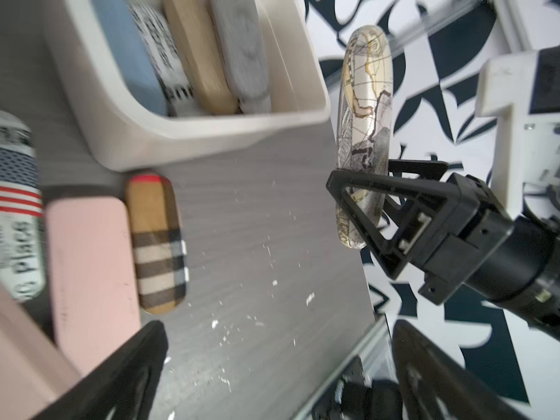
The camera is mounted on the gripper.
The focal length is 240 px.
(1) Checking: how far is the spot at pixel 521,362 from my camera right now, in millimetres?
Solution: about 586 millimetres
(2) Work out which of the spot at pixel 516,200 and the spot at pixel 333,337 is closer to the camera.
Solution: the spot at pixel 516,200
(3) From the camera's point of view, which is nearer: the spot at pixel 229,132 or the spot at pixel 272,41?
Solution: the spot at pixel 229,132
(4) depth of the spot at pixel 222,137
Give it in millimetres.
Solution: about 207 millimetres
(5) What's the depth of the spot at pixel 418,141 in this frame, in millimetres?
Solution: about 690 millimetres
